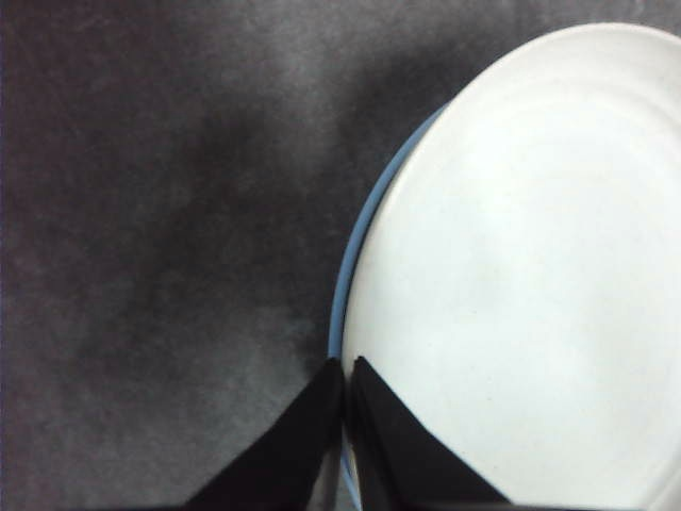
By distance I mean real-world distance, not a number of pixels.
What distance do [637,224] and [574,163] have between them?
3.8 centimetres

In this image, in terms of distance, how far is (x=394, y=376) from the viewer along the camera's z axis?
13.0 centimetres

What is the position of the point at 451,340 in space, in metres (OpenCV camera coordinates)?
(0.030, 0.024, 0.140)

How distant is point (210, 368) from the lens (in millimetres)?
154

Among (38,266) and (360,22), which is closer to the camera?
(38,266)

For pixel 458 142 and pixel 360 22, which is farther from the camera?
pixel 360 22

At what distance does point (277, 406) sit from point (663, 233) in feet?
0.496

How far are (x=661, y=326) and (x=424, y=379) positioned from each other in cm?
11.1

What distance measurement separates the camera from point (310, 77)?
0.170m

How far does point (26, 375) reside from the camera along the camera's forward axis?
0.137 metres

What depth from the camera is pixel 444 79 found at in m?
0.187

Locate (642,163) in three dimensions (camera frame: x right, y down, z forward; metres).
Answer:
(0.101, -0.032, 0.168)

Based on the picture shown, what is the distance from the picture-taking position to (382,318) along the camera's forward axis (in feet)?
0.409

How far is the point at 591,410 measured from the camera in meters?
0.176

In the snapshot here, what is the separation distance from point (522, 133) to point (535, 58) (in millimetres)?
21

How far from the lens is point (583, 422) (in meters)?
0.174

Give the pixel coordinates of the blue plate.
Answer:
(351,257)

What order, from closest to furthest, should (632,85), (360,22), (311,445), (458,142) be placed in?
(311,445)
(458,142)
(632,85)
(360,22)
